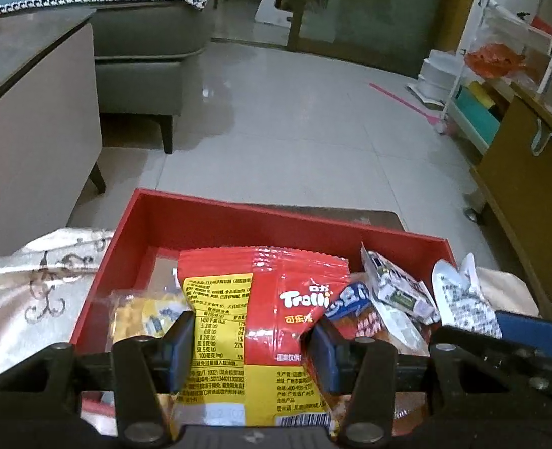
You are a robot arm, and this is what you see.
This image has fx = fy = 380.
Depth-wise, which is further back, the red-and-blue packet at (362, 317) or the yellow cracker pack at (138, 319)? Answer: The red-and-blue packet
Note to self: check how much farther pixel (130, 75) is from the camera than the red tray at (281, 219). Use cm. Answer: 38.6 centimetres
Estimate the distance between the camera and the red-and-yellow Trolli gummy bag at (266, 328). Use cm. Answer: 13.6 centimetres
How far away from the viewer does pixel (3, 290) sit? Use cm. Answer: 25.8 centimetres
